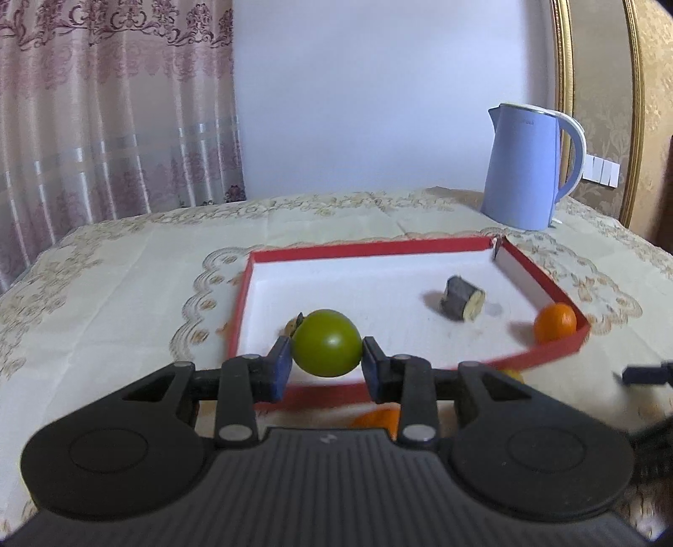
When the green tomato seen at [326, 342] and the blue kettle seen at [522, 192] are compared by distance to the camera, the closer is the green tomato.
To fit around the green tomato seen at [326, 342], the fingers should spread 3.2 cm.
